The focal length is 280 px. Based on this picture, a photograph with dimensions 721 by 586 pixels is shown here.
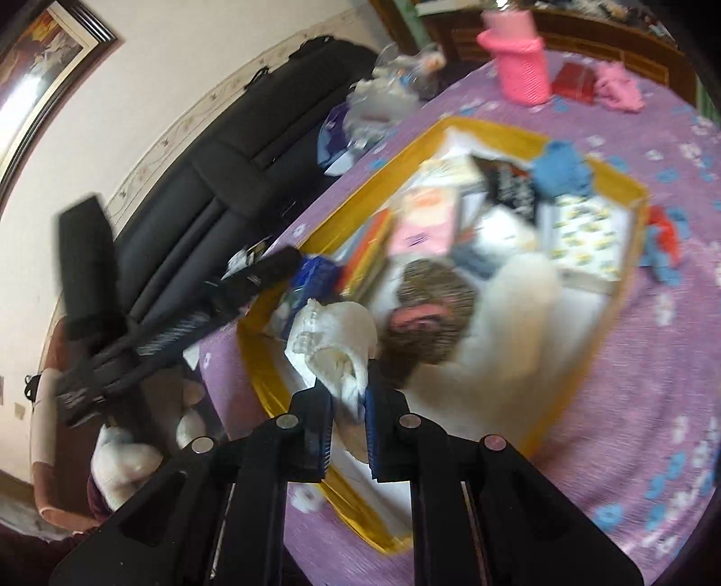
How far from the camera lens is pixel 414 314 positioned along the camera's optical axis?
152 mm

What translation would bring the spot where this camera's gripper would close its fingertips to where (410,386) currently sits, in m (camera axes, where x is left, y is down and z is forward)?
(-0.038, 0.019, 0.031)

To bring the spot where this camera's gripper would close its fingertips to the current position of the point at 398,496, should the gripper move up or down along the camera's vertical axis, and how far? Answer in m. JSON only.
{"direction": "down", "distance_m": 0.087}

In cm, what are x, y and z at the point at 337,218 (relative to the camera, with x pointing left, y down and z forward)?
(0.9, -7.2, 25.2)

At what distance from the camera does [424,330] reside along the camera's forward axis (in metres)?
0.150

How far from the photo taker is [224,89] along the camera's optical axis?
91.2 centimetres

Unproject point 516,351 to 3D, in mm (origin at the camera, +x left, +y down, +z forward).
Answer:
(-96, 31, 134)

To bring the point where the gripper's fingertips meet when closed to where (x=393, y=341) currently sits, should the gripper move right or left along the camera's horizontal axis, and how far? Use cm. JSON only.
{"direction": "right", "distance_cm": 2.6}

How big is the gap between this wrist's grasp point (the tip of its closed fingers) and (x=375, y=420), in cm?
5.0

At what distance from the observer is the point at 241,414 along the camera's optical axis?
0.223m

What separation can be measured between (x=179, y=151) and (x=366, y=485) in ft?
4.368

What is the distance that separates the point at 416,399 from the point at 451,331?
4.7 cm

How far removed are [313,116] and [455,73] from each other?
634 mm

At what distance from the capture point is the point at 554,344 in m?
0.134

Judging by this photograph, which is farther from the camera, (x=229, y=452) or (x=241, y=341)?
(x=241, y=341)

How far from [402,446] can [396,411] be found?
15mm

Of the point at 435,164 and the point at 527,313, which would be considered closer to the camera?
the point at 527,313

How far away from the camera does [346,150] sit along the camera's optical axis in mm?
983

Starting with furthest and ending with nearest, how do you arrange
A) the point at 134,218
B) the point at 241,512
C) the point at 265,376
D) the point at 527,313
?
the point at 134,218 > the point at 265,376 > the point at 527,313 > the point at 241,512

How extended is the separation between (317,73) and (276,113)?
0.279 metres

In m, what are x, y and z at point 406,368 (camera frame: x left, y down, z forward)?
(-0.035, 0.042, 0.157)

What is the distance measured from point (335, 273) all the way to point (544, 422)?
17.8 cm

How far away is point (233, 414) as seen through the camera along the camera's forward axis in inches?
8.94

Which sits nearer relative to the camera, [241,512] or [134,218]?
[241,512]

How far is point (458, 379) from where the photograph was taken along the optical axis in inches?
6.01

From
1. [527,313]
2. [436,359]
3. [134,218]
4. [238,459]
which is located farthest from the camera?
[134,218]

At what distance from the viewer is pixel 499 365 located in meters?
0.139
